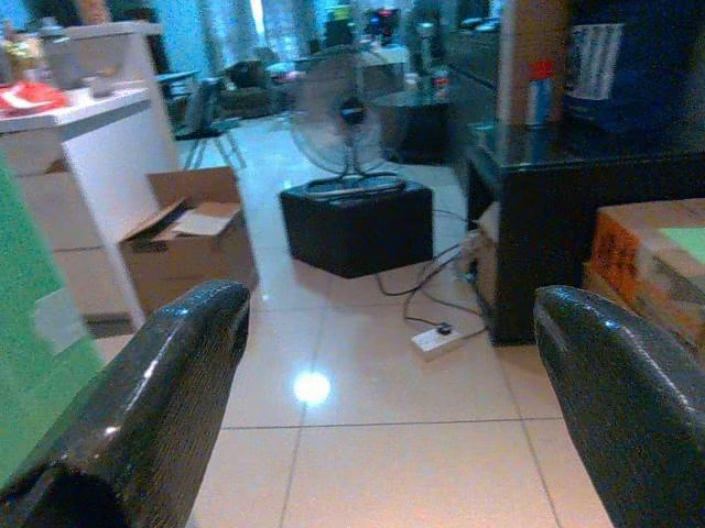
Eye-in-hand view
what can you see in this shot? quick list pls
A fan on a black stand, cardboard boxes, a white power strip with cables, a can with a red cap, dark furniture, a white cabinet and a chair on a tiled floor.
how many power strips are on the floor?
just one
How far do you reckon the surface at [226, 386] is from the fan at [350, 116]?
~137.7 cm
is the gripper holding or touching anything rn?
no, nothing
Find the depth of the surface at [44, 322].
~31.3 cm
